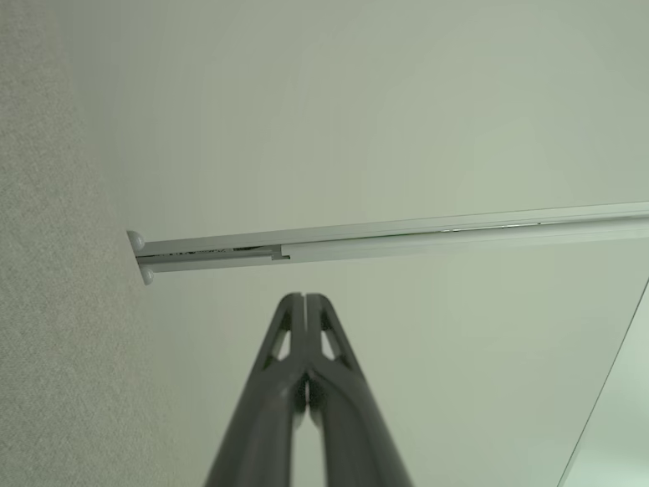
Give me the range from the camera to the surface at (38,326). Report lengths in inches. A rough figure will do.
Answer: 9 inches.
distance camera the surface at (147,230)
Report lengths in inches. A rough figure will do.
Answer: 29 inches.
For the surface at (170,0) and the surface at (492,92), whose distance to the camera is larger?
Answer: The surface at (492,92).
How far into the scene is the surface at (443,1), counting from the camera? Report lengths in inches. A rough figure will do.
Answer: 24 inches.
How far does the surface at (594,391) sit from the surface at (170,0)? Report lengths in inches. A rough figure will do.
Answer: 49 inches.
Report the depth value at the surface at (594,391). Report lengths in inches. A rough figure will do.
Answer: 40 inches.
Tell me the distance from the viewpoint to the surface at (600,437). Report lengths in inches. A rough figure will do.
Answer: 44 inches.
